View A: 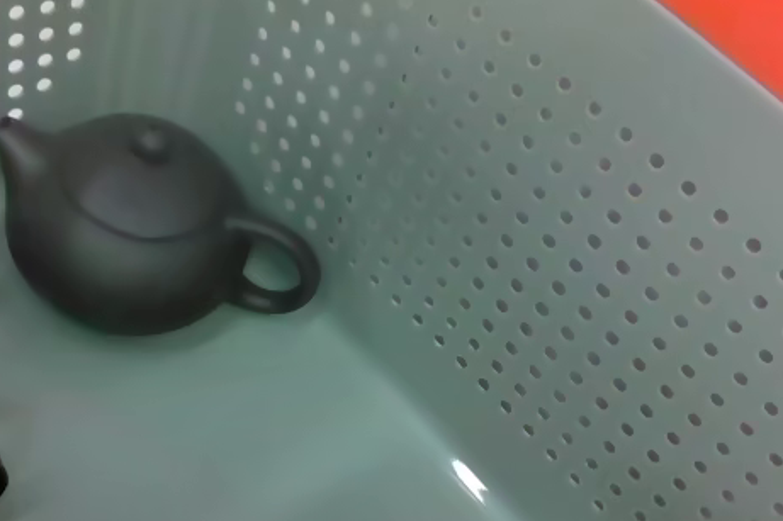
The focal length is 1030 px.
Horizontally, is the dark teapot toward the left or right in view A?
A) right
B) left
B

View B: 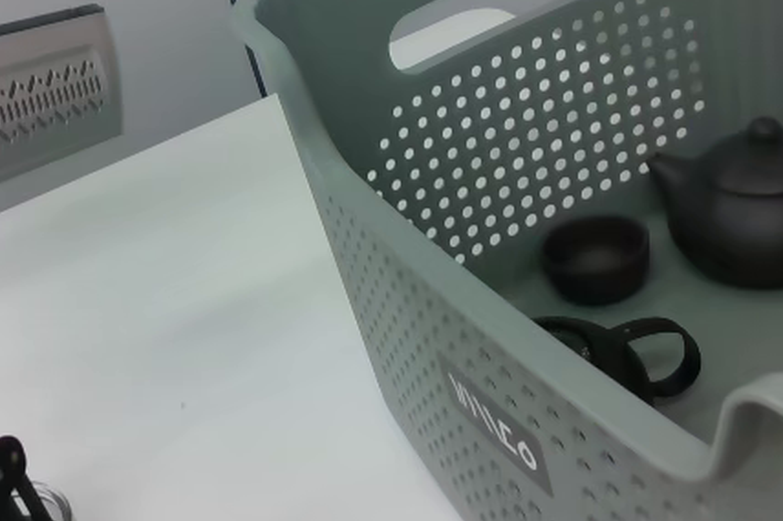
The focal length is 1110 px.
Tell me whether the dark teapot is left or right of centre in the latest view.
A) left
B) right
B

